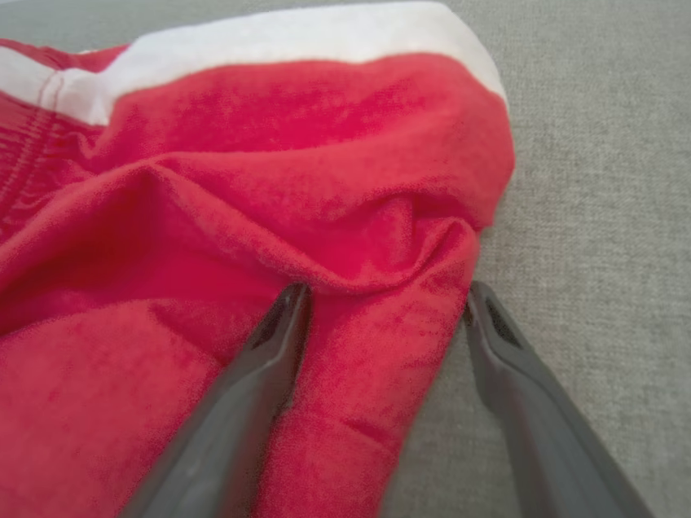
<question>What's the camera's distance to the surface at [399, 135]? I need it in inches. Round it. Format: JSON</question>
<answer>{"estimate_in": 4}</answer>
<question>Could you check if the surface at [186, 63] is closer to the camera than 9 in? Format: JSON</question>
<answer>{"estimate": true}</answer>
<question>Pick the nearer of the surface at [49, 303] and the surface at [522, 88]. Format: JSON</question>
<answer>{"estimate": "surface at [49, 303]"}</answer>
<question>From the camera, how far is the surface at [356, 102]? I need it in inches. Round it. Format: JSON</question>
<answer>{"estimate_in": 4}</answer>
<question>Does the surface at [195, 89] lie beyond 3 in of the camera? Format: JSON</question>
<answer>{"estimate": true}</answer>
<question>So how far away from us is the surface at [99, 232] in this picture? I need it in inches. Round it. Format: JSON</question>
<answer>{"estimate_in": 4}</answer>
